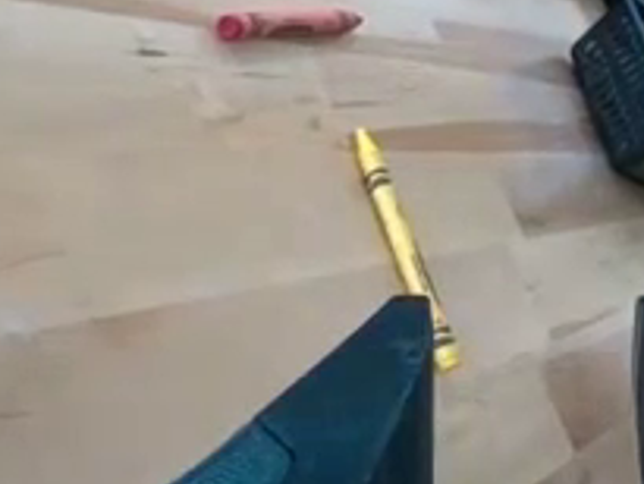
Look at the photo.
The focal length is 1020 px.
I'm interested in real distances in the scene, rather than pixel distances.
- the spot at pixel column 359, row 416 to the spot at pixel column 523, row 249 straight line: 15 inches
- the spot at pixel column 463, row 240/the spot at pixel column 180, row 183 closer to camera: the spot at pixel column 180, row 183
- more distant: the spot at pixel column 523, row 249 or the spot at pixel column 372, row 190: the spot at pixel column 523, row 249
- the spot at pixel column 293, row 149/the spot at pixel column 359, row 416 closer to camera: the spot at pixel column 359, row 416
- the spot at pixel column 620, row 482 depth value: 17 inches
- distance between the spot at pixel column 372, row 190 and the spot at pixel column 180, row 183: 4 inches
